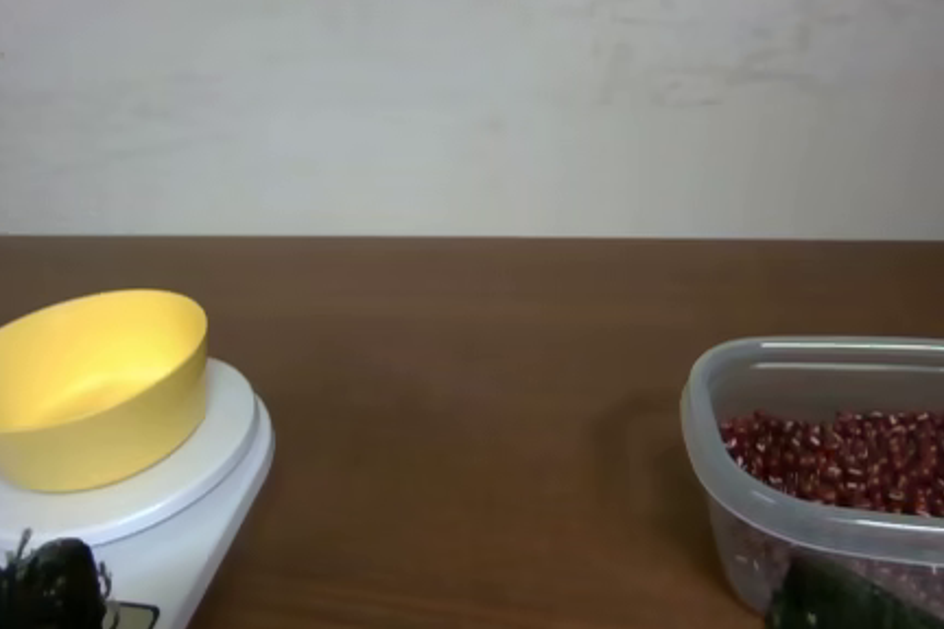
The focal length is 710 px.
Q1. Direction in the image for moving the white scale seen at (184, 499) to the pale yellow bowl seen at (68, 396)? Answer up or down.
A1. Up

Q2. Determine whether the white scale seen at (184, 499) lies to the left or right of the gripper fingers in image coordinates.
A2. Left

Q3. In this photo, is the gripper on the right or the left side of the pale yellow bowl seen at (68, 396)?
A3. Right

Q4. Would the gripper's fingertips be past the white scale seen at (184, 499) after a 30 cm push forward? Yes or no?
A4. Yes

